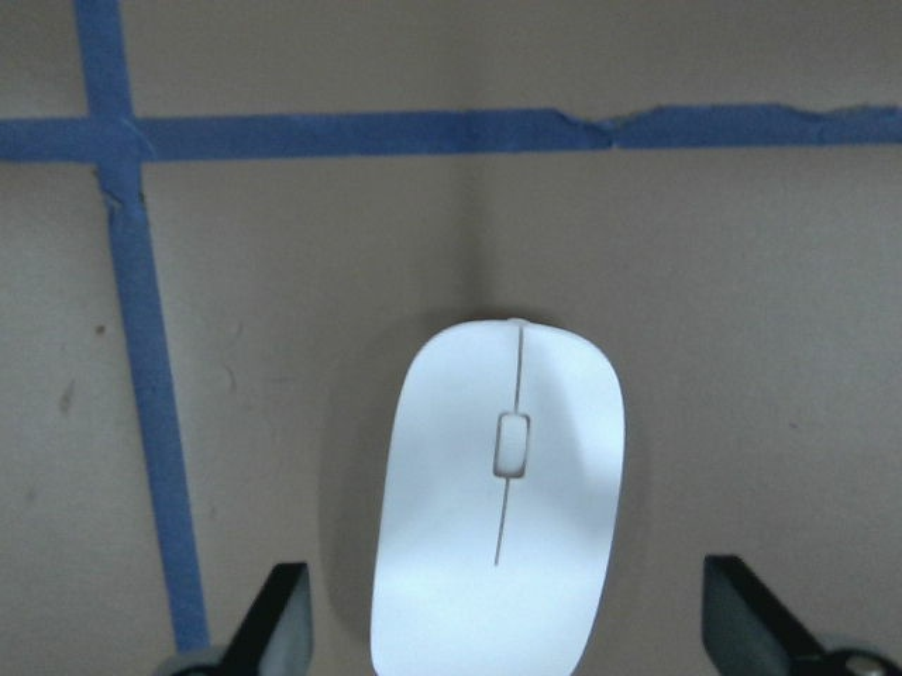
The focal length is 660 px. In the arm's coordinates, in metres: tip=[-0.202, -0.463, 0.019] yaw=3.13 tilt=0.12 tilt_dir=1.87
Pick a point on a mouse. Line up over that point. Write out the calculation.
Mouse: at (501, 493)
Spot straight below the gripper: (499, 561)
Gap right in the picture ≈ 0.000 m
Gap up in the picture ≈ 0.019 m
Picture right, in the arm's axes = (cos(yaw), sin(yaw)) = (cos(3.13), sin(3.13)) = (-1.000, 0.012)
Picture up, in the arm's axes = (-sin(yaw), cos(yaw)) = (-0.012, -1.000)
Move = gap right × picture right + gap up × picture up = 0.000 × (-1.000, 0.012) + 0.019 × (-0.012, -1.000) = (0.000, -0.019) m
New position = tip + move = (-0.202, -0.463) + (0.000, -0.019) = (-0.202, -0.482) m
Length of the move = √(0.000² + (-0.019)²) = 0.019 m
Already lined up (within 0.02 m)? 0.019 < 0.02, so yes
